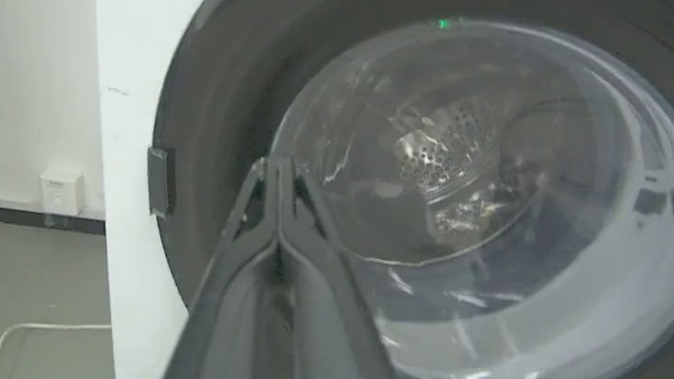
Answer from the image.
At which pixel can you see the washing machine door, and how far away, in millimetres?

(499, 208), 456 mm

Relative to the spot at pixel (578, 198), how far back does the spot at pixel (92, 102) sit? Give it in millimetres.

approx. 491 mm

